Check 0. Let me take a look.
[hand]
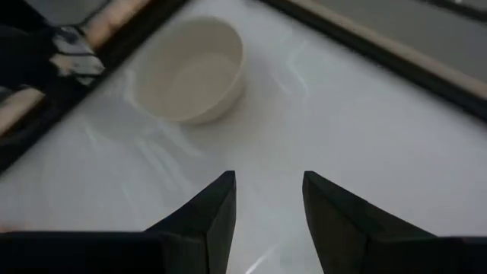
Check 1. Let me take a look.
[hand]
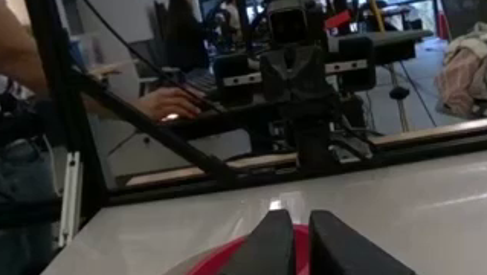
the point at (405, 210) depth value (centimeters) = 59.4
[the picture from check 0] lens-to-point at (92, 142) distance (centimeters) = 44.1
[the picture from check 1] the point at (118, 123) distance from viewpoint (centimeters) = 85.7
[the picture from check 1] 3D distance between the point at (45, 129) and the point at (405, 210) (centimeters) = 59.4
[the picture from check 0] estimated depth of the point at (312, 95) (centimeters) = 34.4
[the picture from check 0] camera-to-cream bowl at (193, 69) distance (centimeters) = 43.0
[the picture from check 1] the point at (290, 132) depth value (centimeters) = 79.5
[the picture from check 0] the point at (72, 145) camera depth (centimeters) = 45.2
